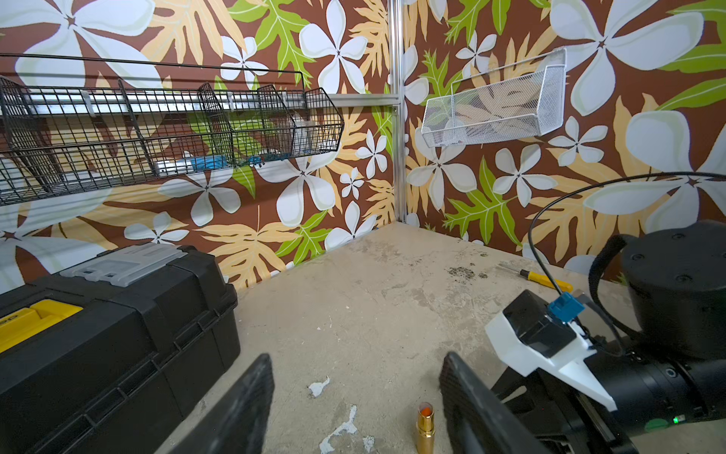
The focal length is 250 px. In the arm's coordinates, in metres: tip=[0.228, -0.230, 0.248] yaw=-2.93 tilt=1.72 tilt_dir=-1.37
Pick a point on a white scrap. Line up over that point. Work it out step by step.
White scrap: pixel (346, 428)
Going straight down, the gripper lands: below the image
Error right in the image ≈ -0.033 m
Error up in the image ≈ 0.144 m
Image right, in the arm's axes = (cos(yaw), sin(yaw)) = (cos(-2.93), sin(-2.93)) = (-0.978, -0.210)
Image up, in the arm's axes = (-sin(yaw), cos(yaw)) = (0.210, -0.978)
Move = error right × image right + error up × image up = -0.033 × (-0.978, -0.210) + 0.144 × (0.210, -0.978) = (0.063, -0.134) m
Goal = tip + move = (0.228, -0.230) + (0.063, -0.134) = (0.291, -0.364) m
Distance to move = √(0.063² + (-0.134)²) = 0.148 m
Lined up to begin with (within 0.02 m)? 0.148 ≥ 0.02, so no
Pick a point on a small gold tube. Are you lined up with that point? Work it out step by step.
Small gold tube: pixel (424, 424)
Going straight down, the gripper lands: below the image
Error right in the image ≈ 0.053 m
Error up in the image ≈ 0.111 m
Image right, in the arm's axes = (cos(yaw), sin(yaw)) = (cos(-2.93), sin(-2.93)) = (-0.978, -0.210)
Image up, in the arm's axes = (-sin(yaw), cos(yaw)) = (0.210, -0.978)
Move = error right × image right + error up × image up = 0.053 × (-0.978, -0.210) + 0.111 × (0.210, -0.978) = (-0.029, -0.120) m
Goal = tip + move = (0.228, -0.230) + (-0.029, -0.120) = (0.199, -0.350) m
Distance to move = √((-0.029)² + (-0.120)²) = 0.123 m
Lined up (within 0.02 m)? 0.123 ≥ 0.02, so no
